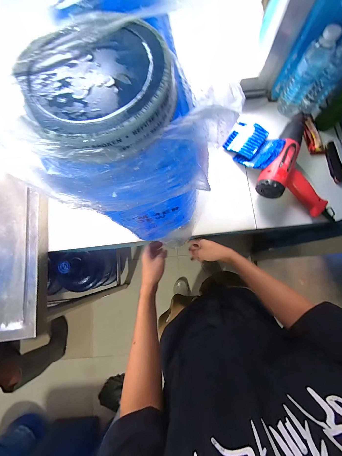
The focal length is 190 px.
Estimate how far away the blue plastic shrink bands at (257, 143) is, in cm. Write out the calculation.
Opposite edges: (230, 132), (275, 159)
Real size ~ 14.8 cm
Size in pixels = sqrt((275 - 230)**2 + (159 - 132)**2) = 52 px
Distance from the camera = focal length * real size / size in pixels = 190 * 14.8 / 52 = 54.1 cm
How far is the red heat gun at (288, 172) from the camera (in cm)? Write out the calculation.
Opposite edges: (300, 112), (328, 219)
Real size ~ 30.5 cm
Size in pixels = sqrt((328 - 300)**2 + (219 - 112)**2) = 111 px
Distance from the camera = focal length * real size / size in pixels = 190 * 30.5 / 111 = 52.2 cm
